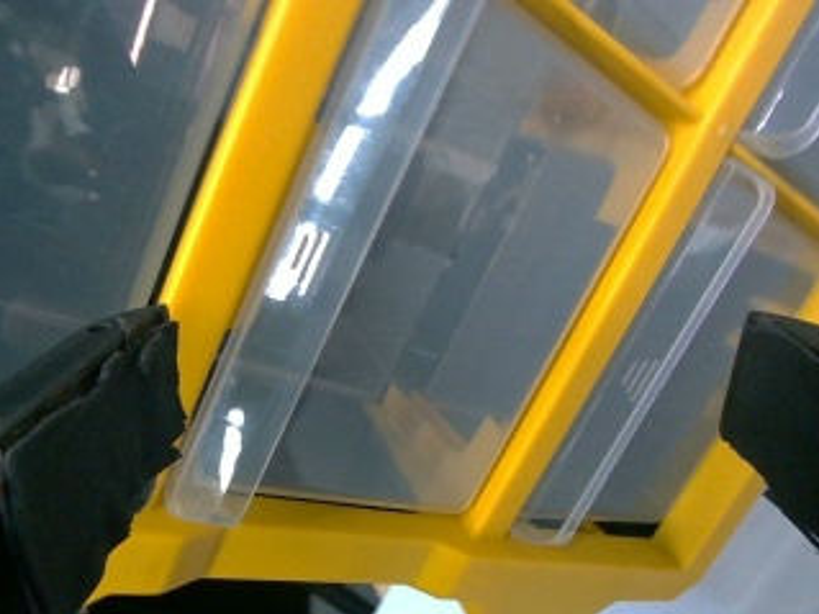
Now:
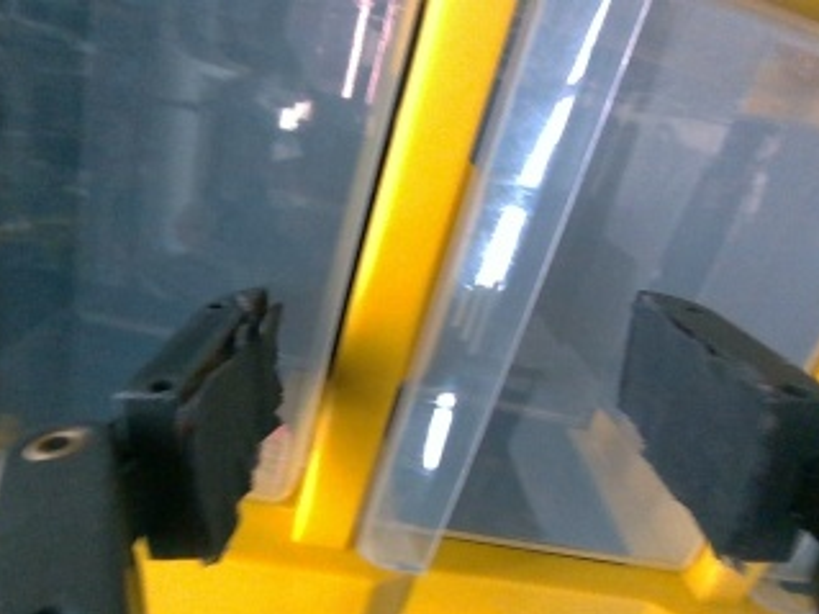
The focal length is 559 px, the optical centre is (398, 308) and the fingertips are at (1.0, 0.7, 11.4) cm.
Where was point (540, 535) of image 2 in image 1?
[339, 489]
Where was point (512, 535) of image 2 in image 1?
[314, 490]
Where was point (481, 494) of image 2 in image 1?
[286, 457]
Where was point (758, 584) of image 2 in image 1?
[515, 521]
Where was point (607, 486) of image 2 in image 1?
[399, 450]
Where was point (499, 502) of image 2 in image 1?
[301, 462]
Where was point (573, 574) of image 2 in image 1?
[372, 522]
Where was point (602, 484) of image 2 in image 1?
[394, 448]
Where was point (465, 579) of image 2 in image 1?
[275, 530]
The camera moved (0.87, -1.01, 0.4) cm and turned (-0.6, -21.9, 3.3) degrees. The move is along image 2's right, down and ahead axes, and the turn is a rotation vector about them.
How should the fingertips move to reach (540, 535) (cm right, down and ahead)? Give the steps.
In image 1: (339, 489)
Lens distortion: small
With the camera's turn undone = (339, 489) rotated by (0.6, 21.9, -3.3) degrees = (568, 486)
Parallax in y = 486 - 535 = -49 px
Pixels from centre = 486 - 308 = 178 px
Depth = (focal length * move down - pixels from centre * move ahead) / parallax = (559 * (-1.01) - 178 * 0.4) / (-49) = (-564.59 - 71.2) / (-49) = -635.79 / (-49) = 13.0 cm
Right of the camera = (x - centre x) * depth / focal length = (540 - 398) * 13.0 / 559 = 3.3 cm
Down from the camera = (y - centre y) * depth / focal length = (535 - 308) * 13.0 / 559 = 5.3 cm
From the fingertips = (right, down, depth) - fingertips = (3.3, 5.3, 13.0) - (1.0, 0.7, 11.4) = (2.3, 4.6, 1.6) cm
Between the fingers? no
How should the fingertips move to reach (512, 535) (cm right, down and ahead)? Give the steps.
In image 1: (314, 490)
Lens distortion: small
With the camera's turn undone = (314, 490) rotated by (0.6, 21.9, -3.3) degrees = (541, 485)
Parallax in y = 485 - 535 = -50 px
Pixels from centre = 485 - 308 = 177 px
Depth = (focal length * move down - pixels from centre * move ahead) / parallax = (559 * (-1.01) - 177 * 0.4) / (-50) = (-564.59 - 70.8) / (-50) = -635.39 / (-50) = 12.7 cm
Right of the camera = (x - centre x) * depth / focal length = (512 - 398) * 12.7 / 559 = 2.6 cm
Down from the camera = (y - centre y) * depth / focal length = (535 - 308) * 12.7 / 559 = 5.2 cm
From the fingertips = (right, down, depth) - fingertips = (2.6, 5.2, 12.7) - (1.0, 0.7, 11.4) = (1.6, 4.5, 1.3) cm
Between the fingers? no
